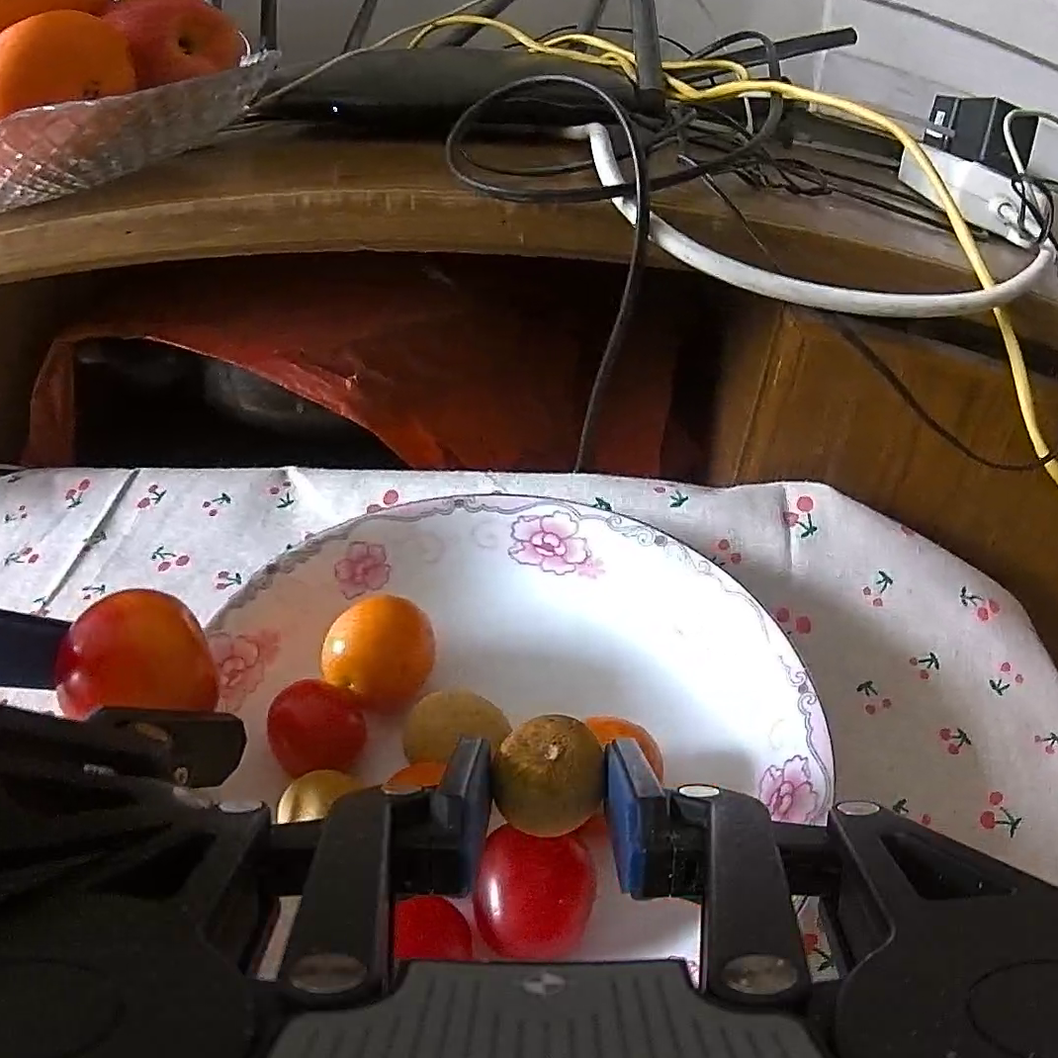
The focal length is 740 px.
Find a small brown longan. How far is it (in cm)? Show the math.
Position in the image: (548, 773)
Edge pixels: (548, 715), (548, 837)
Apparent size = 837 − 715 = 122 px
Actual size ≈ 2.4 cm
Distance = focal length × actual size / apparent size = 740 × 2.4 / 122 = 14.6 cm
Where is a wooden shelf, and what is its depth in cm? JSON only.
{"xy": [340, 205], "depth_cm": 21.5}
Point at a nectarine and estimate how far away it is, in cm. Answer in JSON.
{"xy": [137, 655], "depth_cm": 15.3}
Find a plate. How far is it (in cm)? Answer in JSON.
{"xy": [637, 610], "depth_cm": 23.8}
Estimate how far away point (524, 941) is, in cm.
15.5
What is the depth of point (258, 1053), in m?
0.04
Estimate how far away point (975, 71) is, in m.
0.38
